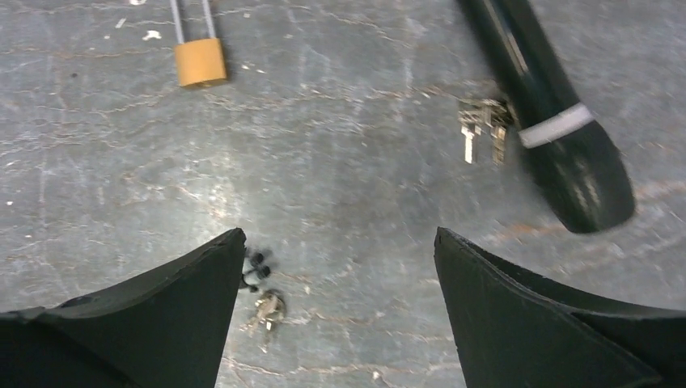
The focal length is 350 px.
> To reach the keys seen at [468, 145], does the padlock seen at [200, 62] need to go left or right, judging by the image?
a: left
b: right
b
> is the padlock seen at [200, 62] down or up from the keys seen at [468, 145] in the photo? pick one
a: up
b: down
a
> After a forward step of 5 centimetres, would the gripper's fingertips sit beyond the keys seen at [468, 145]?
a: No
b: Yes
a
